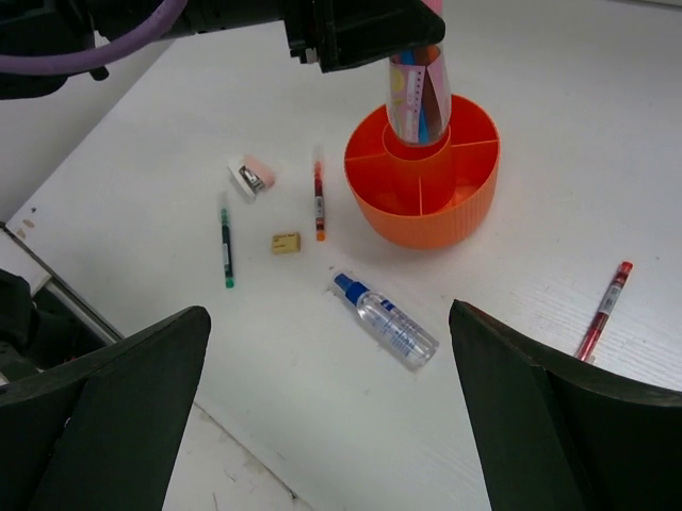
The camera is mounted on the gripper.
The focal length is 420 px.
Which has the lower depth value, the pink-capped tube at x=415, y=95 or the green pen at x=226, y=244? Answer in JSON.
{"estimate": "pink-capped tube"}
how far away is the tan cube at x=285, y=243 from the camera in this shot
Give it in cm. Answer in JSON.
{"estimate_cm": 50.1}
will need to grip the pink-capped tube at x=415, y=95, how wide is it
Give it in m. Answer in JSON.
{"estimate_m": 0.046}
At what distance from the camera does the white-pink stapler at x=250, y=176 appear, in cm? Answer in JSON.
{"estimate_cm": 54.4}
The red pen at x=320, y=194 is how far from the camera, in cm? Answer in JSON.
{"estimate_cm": 52.1}
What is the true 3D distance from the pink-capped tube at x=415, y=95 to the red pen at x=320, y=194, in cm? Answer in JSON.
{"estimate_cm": 23.6}
